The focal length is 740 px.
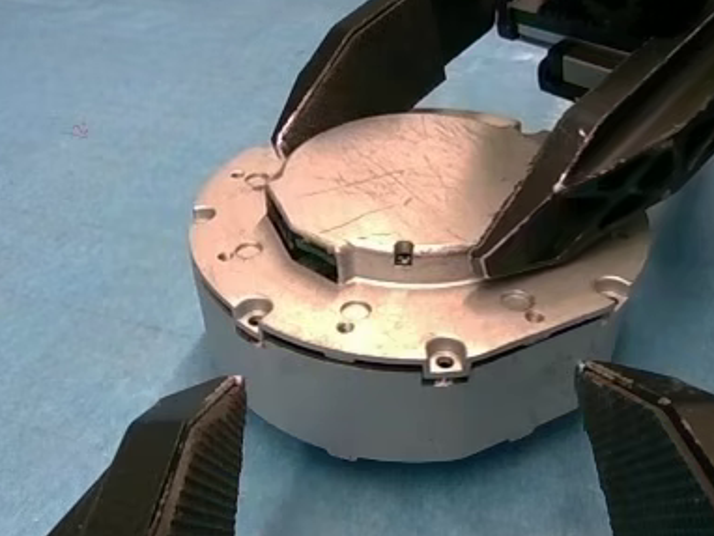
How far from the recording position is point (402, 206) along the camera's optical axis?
0.139m

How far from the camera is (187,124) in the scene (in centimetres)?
26.6

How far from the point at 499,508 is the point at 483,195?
60mm

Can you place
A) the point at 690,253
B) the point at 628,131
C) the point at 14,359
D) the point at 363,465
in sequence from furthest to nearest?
the point at 690,253
the point at 14,359
the point at 363,465
the point at 628,131

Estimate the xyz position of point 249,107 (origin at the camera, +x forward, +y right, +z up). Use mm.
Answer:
(277, -39, 59)

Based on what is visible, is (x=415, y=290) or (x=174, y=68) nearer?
(x=415, y=290)

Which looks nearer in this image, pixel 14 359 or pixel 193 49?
pixel 14 359

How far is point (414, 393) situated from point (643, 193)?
0.173 feet

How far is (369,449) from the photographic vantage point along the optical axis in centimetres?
13.3

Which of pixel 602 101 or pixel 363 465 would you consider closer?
pixel 602 101

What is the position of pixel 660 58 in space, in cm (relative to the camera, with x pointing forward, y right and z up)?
(12.7, 5.2, 3.6)

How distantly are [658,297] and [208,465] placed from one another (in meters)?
0.140

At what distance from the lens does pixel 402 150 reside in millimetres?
156

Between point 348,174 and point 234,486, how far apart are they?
2.72 inches

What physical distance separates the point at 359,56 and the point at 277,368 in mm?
75

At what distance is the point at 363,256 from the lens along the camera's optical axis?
13.1 cm

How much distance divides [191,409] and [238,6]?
0.317 meters

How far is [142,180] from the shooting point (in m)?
0.233

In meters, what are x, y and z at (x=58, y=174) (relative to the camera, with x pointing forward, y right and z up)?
(0.237, -0.096, 0.030)

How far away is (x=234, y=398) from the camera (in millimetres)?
107

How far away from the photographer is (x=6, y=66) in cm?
31.0

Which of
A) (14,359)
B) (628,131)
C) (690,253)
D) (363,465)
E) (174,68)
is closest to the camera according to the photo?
(628,131)

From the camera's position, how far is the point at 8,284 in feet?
0.634
